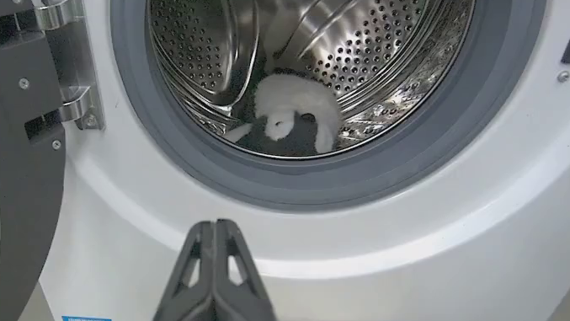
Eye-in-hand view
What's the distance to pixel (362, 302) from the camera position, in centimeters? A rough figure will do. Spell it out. Forty-eight centimetres.
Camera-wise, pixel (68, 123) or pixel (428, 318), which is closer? Pixel (68, 123).
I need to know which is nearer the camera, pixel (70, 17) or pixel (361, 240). Pixel (70, 17).
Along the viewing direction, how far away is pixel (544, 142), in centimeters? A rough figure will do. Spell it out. Forty-one centimetres.
